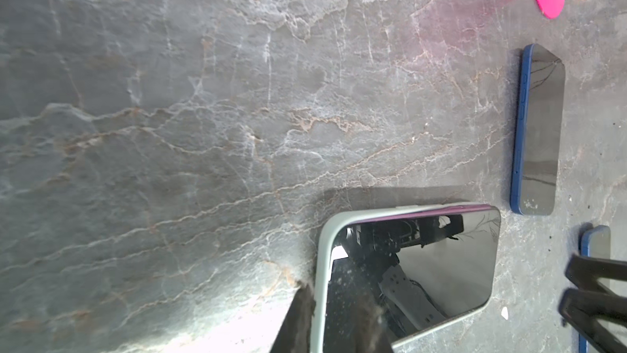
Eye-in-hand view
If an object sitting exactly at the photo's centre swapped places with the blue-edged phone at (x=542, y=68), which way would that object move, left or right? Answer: Right
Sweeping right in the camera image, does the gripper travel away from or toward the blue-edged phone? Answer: Toward
